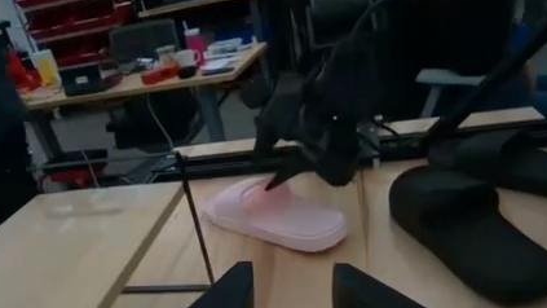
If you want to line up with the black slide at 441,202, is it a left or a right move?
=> right
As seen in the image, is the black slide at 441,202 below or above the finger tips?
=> above
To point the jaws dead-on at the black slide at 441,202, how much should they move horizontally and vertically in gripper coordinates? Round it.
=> right: 21 centimeters, down: 10 centimeters
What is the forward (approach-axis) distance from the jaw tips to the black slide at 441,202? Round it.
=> 37 centimeters
